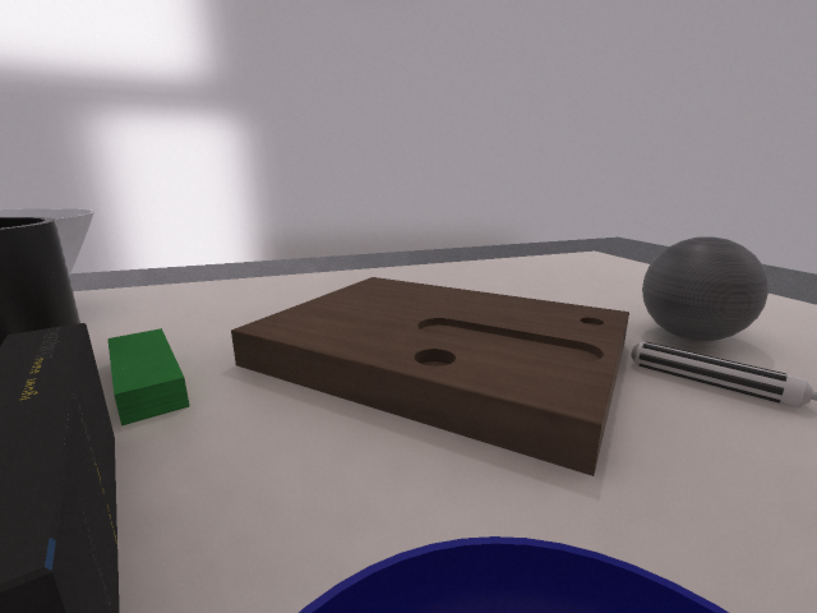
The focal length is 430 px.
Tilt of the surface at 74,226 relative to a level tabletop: 64°
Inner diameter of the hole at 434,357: 0.8 inches
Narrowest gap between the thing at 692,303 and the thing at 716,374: 1.3 inches
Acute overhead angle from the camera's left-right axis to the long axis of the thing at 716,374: 42°
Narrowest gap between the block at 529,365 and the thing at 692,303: 0.8 inches
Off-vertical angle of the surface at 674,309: 14°
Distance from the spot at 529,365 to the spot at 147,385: 6.9 inches
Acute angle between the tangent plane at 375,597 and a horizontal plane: 79°
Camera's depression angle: 18°
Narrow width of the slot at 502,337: 1.0 inches
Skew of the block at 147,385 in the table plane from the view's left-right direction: 55°
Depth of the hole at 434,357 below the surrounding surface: 0.3 inches
